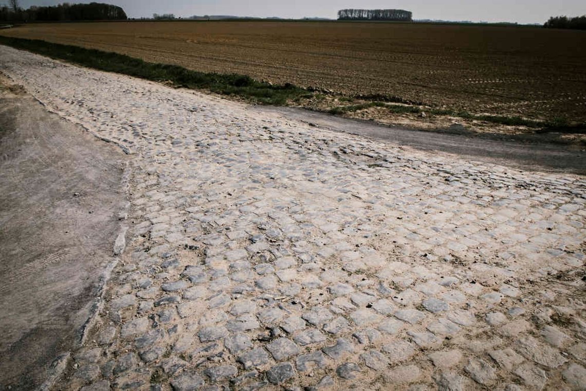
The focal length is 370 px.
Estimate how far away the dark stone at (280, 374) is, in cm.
313.5
